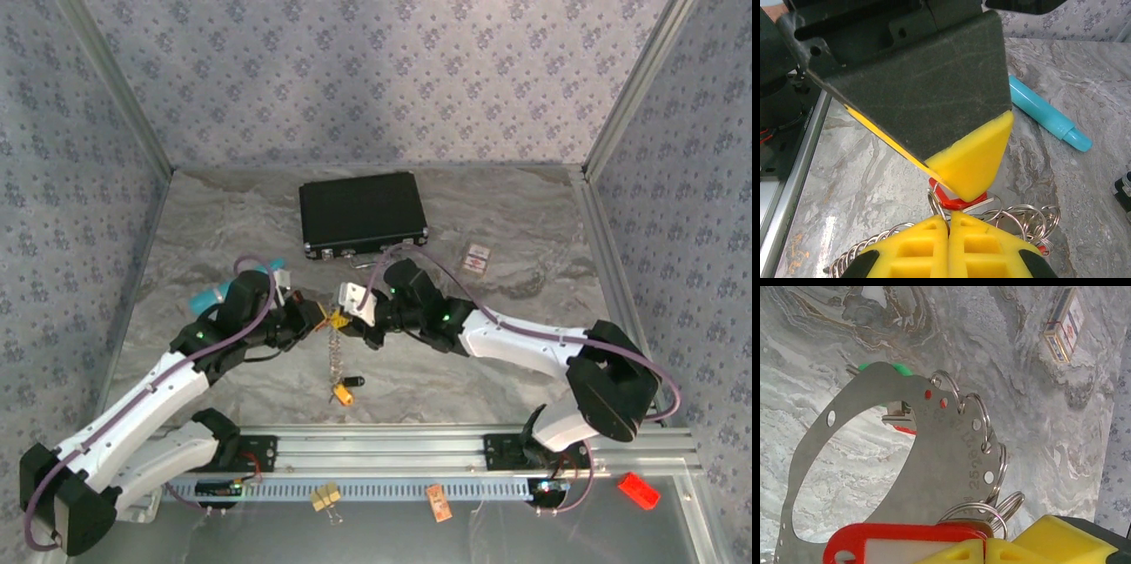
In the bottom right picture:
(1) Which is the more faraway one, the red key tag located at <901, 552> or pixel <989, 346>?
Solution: pixel <989, 346>
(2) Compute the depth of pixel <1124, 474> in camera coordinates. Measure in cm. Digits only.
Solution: 70.7
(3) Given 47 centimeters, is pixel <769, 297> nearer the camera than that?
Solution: yes
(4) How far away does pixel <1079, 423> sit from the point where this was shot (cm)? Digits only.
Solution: 54.2
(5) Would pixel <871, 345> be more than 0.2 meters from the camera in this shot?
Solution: yes
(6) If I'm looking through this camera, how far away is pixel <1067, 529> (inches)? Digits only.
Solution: 4.3
